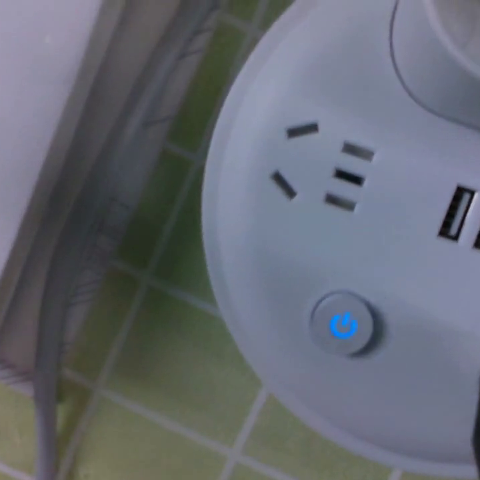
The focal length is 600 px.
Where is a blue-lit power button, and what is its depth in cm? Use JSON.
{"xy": [343, 321], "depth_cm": 15.5}
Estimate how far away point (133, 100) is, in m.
0.17
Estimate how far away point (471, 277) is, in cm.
15.2
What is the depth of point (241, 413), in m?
0.19
